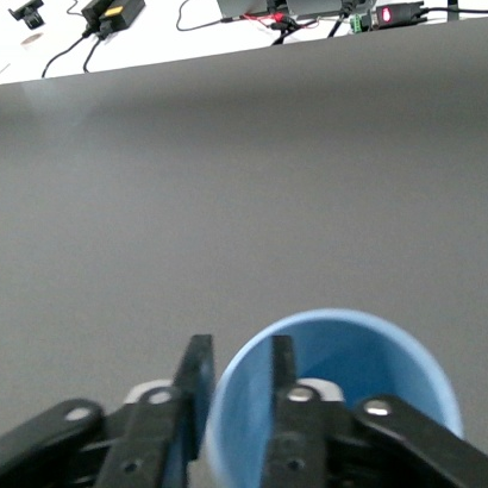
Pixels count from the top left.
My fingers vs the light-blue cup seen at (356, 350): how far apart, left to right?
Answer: Right 1.6 in.
